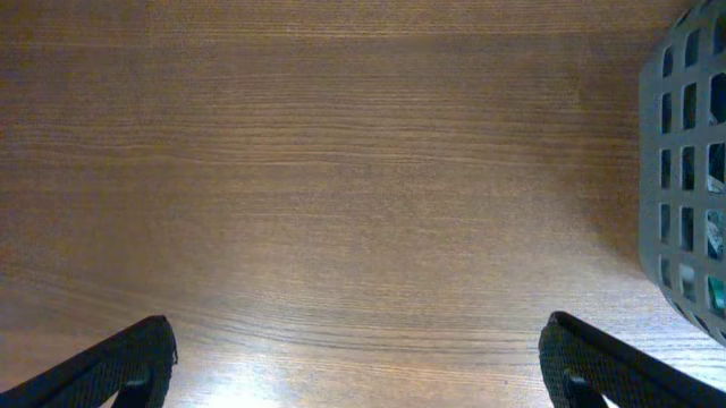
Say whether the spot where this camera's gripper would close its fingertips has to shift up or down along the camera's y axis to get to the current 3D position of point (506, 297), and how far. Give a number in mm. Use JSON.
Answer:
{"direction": "down", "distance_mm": 43}

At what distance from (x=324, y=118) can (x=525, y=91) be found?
0.164m

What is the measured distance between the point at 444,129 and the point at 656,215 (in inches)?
6.31

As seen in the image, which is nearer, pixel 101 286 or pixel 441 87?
pixel 441 87

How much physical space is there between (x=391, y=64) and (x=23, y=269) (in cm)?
41.1

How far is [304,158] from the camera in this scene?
31.9 centimetres

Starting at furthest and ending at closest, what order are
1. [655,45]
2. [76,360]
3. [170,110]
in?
[170,110] → [655,45] → [76,360]

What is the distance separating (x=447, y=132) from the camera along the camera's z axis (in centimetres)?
30.2

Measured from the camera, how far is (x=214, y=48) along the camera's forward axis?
1.058 feet

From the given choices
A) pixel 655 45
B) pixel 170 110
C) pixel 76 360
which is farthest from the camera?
pixel 170 110

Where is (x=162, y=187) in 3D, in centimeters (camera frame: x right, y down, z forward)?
(-18.6, -1.6, 33.9)

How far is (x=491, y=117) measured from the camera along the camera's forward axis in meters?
0.297

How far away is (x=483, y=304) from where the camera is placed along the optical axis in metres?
0.309

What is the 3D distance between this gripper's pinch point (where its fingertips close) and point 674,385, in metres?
0.063

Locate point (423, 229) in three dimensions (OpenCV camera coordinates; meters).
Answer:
(0.050, 0.021, 0.310)

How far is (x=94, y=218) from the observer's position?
350 mm

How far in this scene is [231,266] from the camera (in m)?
0.335

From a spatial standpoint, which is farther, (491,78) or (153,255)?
(153,255)

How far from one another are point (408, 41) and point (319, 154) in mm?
119

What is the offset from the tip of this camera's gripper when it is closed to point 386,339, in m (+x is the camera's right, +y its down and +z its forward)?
(0.020, 0.084, 0.227)

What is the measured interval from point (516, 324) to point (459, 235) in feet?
0.292

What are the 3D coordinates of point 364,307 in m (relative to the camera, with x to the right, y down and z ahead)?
(0.000, 0.090, 0.322)

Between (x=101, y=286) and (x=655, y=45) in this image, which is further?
(x=101, y=286)

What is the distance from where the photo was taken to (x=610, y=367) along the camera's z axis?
71mm

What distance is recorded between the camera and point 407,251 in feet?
1.028

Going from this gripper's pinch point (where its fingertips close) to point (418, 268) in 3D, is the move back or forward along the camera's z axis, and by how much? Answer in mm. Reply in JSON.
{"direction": "forward", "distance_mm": 218}

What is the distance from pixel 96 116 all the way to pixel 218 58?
0.132 metres
